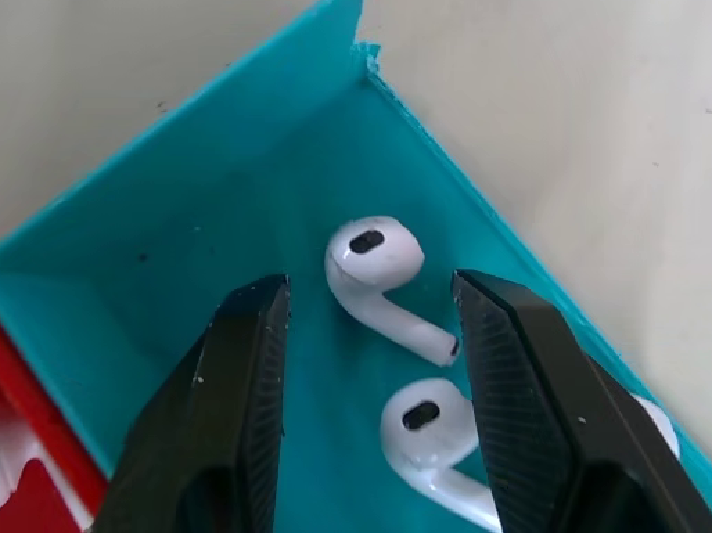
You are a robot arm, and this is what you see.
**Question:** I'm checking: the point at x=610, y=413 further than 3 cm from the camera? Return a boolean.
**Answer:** True

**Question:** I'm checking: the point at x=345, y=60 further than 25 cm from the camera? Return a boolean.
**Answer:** False

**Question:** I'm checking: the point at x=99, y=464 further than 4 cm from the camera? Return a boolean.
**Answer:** True

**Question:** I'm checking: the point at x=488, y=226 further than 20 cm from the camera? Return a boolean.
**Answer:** False

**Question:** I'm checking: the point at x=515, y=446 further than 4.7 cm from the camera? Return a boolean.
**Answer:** True

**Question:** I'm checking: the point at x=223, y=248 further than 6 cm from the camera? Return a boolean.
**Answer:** True

